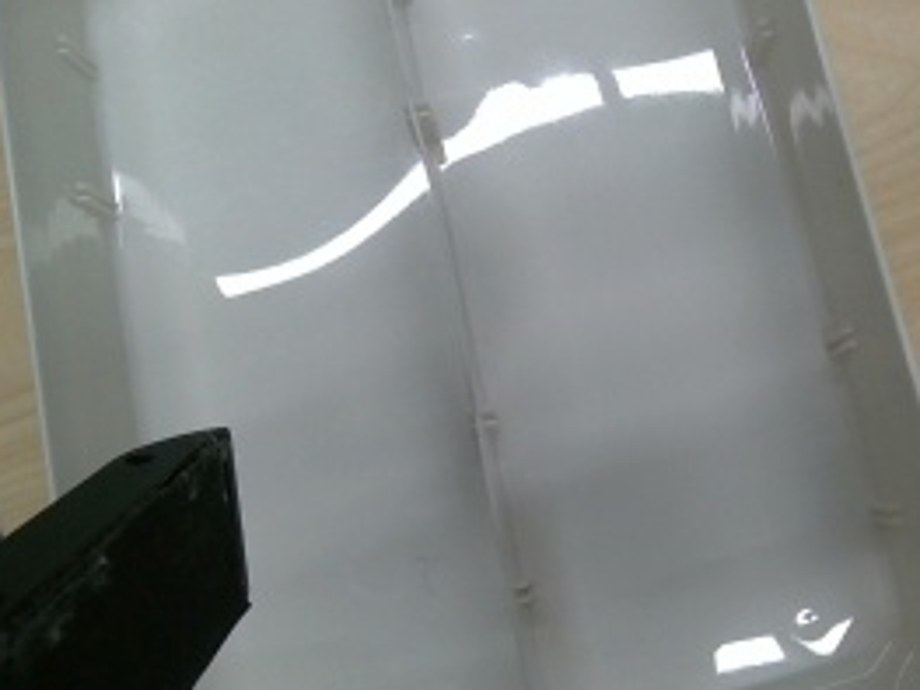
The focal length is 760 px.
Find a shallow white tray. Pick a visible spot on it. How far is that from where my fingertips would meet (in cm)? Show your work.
Where the fingertips would meet: pixel (607, 467), depth: about 11.4 cm
Shallow white tray: pixel (446, 236), depth: about 18.4 cm
Ahead = object depth - fingertip depth = 18.4 - 11.4 = 7.0 cm
Right of the fingertips: about -3.3 cm
Down from the fingertips: about -5.1 cm
Distance = sqrt(ahead^2 + right^2 + down^2) = sqrt(7.0^2 + (-3.3)^2 + (-5.1)^2) = 9.3 cm
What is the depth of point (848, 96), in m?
0.181
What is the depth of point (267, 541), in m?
0.178
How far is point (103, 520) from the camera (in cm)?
7.0
